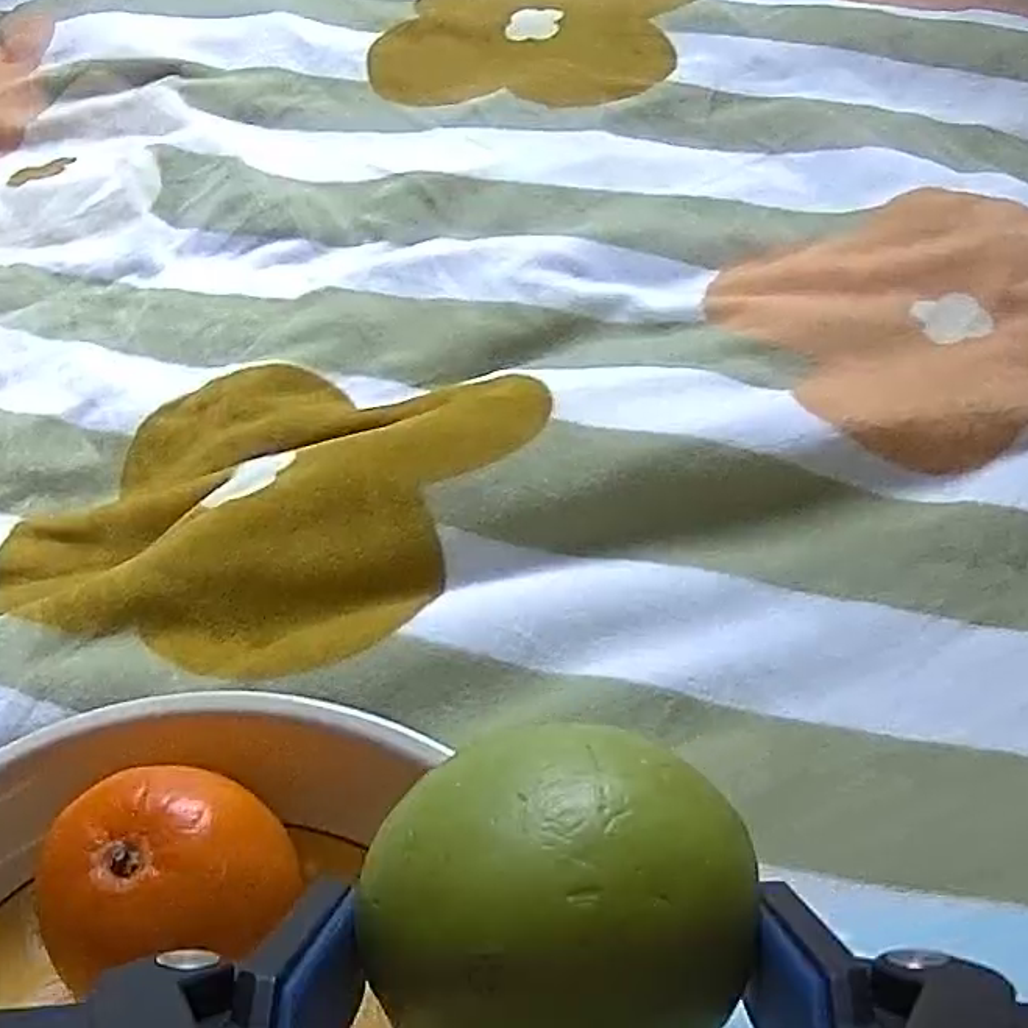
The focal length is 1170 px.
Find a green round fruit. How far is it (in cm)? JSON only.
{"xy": [559, 893], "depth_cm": 11.8}
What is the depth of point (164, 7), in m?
0.971
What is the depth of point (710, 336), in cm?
64.3
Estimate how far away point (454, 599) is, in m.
0.537
